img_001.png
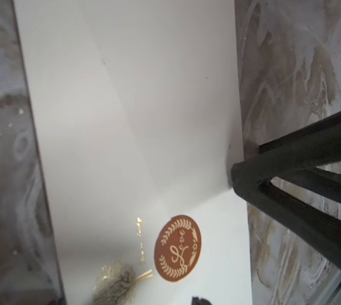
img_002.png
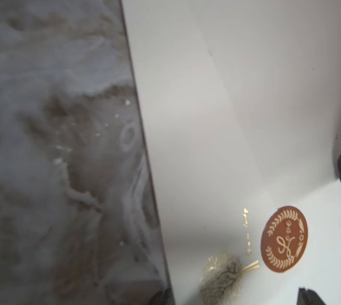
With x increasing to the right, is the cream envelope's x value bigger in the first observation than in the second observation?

no

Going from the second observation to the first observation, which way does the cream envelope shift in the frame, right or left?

left

